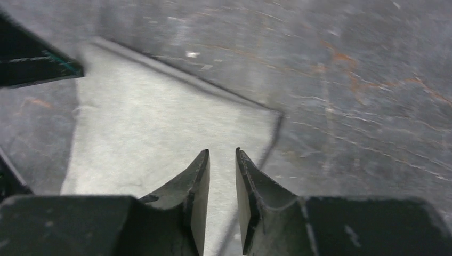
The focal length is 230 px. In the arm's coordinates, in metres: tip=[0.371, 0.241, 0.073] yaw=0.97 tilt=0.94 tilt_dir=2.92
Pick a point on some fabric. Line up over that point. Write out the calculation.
Fabric: at (154, 114)
Spot straight below the gripper: (254, 145)
Offset right in the picture ≈ -0.117 m
Offset up in the picture ≈ 0.028 m
Picture right, in the arm's axes = (cos(yaw), sin(yaw)) = (cos(0.97), sin(0.97)) = (0.565, 0.825)
Picture up, in the arm's axes = (-sin(yaw), cos(yaw)) = (-0.825, 0.565)
Move = offset right × picture right + offset up × picture up = -0.117 × (0.565, 0.825) + 0.028 × (-0.825, 0.565) = (-0.089, -0.081) m
Goal = tip + move = (0.371, 0.241) + (-0.089, -0.081) = (0.282, 0.160) m
Distance to move = √((-0.089)² + (-0.081)²) = 0.120 m
Lined up before moving (within 0.02 m)? 0.120 ≥ 0.02, so no
